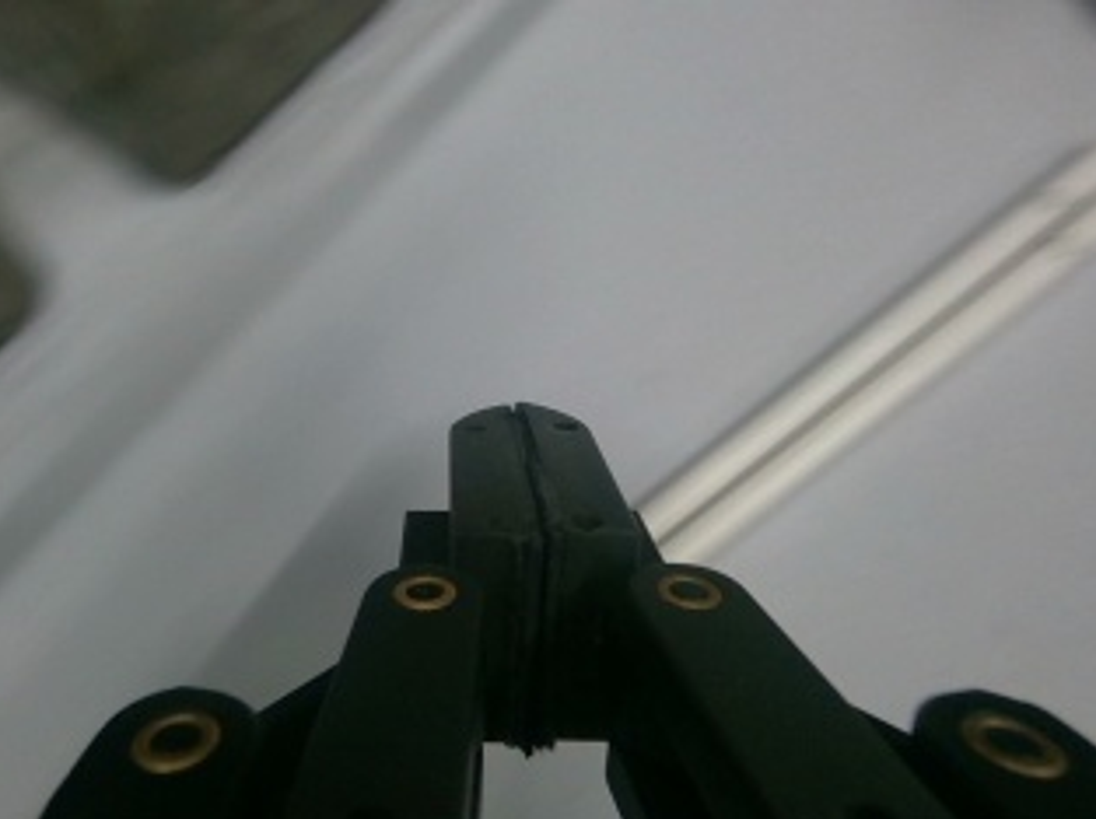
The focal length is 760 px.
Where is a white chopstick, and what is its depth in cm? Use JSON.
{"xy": [1080, 208], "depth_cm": 16.2}
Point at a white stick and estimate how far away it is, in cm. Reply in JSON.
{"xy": [758, 495], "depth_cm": 13.3}
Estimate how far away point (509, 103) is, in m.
0.166
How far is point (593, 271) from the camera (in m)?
0.150
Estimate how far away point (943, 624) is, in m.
0.126
